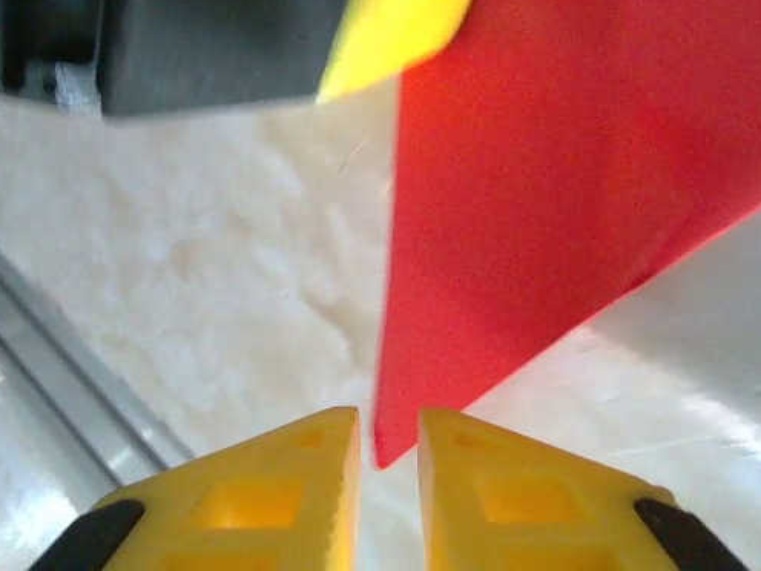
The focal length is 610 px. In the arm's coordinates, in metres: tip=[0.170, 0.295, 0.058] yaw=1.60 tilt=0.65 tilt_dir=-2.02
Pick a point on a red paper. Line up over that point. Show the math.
Red paper: at (660, 57)
Going straight down, the gripper lands at: (509, 341)
Offset right in the image ≈ 0.027 m
Offset up in the image ≈ 0.059 m
Image right, in the arm's axes = (cos(yaw), sin(yaw)) = (cos(1.60), sin(1.60)) = (-0.029, 1.000)
Image up, in the arm's axes = (-sin(yaw), cos(yaw)) = (-1.000, -0.029)
Move = offset right × image right + offset up × image up = 0.027 × (-0.029, 1.000) + 0.059 × (-1.000, -0.029) = (-0.060, 0.025) m
Goal = tip + move = (0.170, 0.295) + (-0.060, 0.025) = (0.110, 0.320) m
Distance to move = √((-0.060)² + 0.025²) = 0.065 m
Lined up already (within 0.02 m)? 0.065 ≥ 0.02, so no
